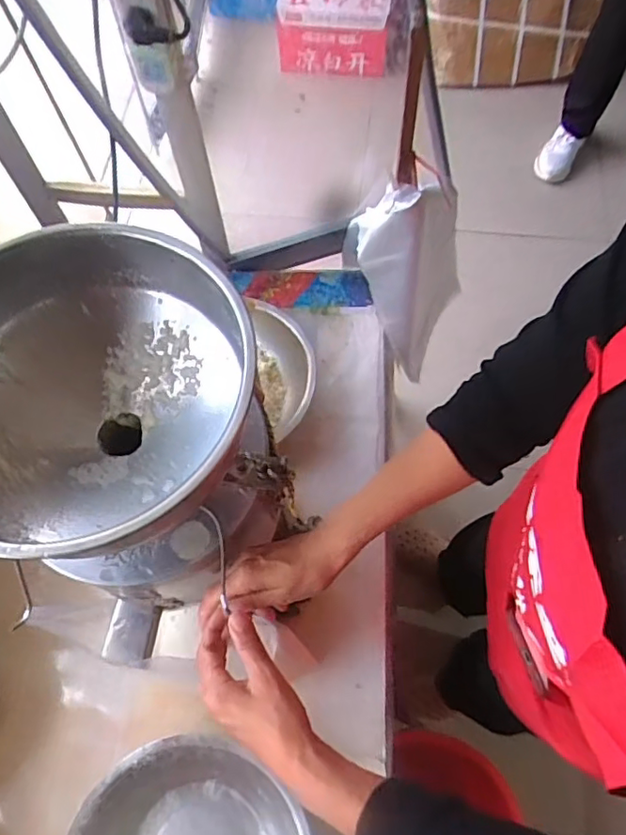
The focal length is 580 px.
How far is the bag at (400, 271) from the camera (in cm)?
108.3
